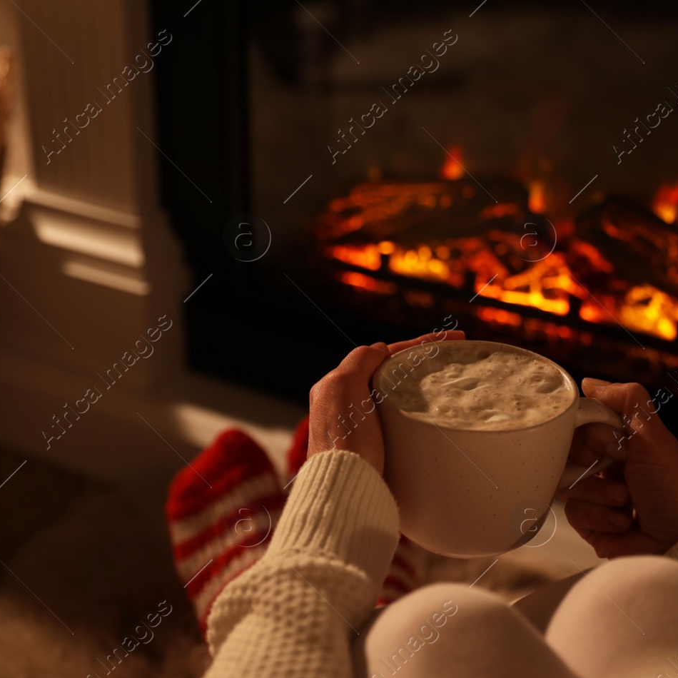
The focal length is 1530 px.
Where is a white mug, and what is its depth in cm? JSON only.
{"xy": [479, 469], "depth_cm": 86.5}
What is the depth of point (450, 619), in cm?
82.2
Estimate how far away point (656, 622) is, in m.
0.832
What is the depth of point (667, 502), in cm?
97.2
